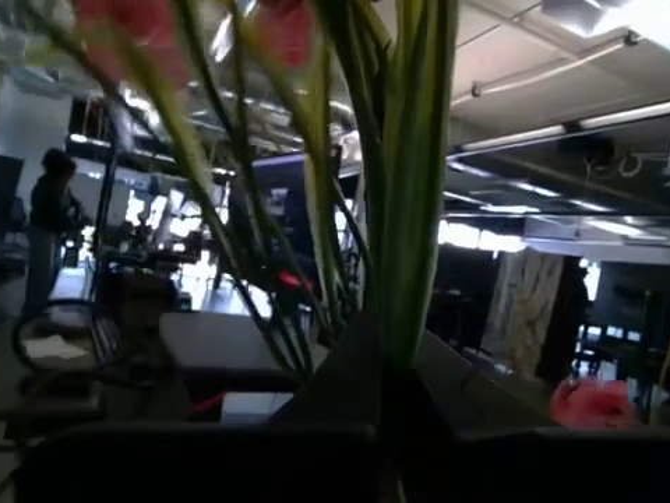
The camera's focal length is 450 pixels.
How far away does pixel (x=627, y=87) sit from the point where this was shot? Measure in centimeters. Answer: 337 cm
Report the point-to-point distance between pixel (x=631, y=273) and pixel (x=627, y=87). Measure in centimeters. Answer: 166 cm
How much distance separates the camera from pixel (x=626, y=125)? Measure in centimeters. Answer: 269 cm
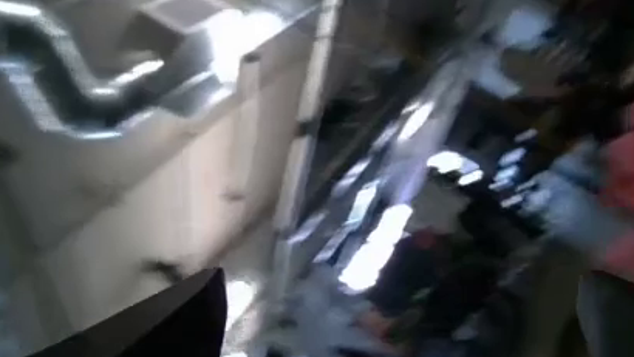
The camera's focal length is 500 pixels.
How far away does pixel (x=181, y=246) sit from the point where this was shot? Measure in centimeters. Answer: 398 cm
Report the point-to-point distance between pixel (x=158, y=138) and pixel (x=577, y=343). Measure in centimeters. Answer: 304 cm
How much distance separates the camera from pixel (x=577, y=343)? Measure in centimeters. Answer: 317 cm
